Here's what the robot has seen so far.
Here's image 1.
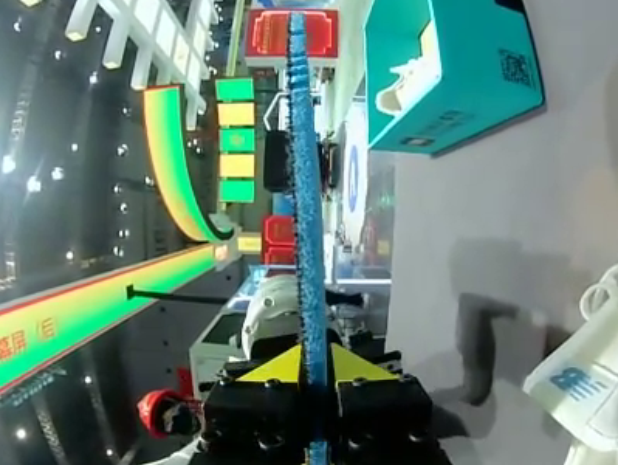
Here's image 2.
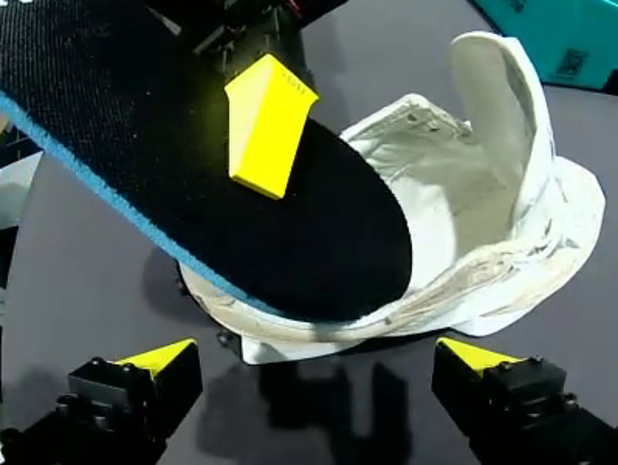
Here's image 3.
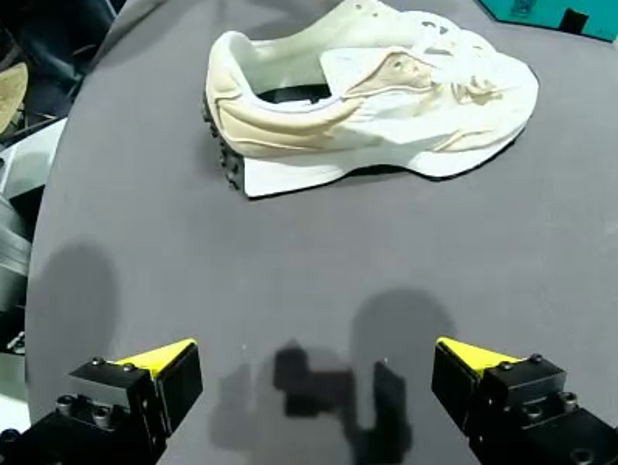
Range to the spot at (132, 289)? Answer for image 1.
6.75 m
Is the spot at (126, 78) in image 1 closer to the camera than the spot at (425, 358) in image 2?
no
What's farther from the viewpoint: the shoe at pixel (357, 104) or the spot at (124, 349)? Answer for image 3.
the spot at (124, 349)
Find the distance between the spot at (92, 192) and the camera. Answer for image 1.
5.53 m
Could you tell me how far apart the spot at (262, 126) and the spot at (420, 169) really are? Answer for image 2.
0.11 m
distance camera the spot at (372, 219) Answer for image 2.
0.14 m
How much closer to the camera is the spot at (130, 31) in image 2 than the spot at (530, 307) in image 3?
0.14 m
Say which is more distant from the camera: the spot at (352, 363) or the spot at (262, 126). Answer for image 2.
the spot at (352, 363)
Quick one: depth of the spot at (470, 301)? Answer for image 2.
0.15 m
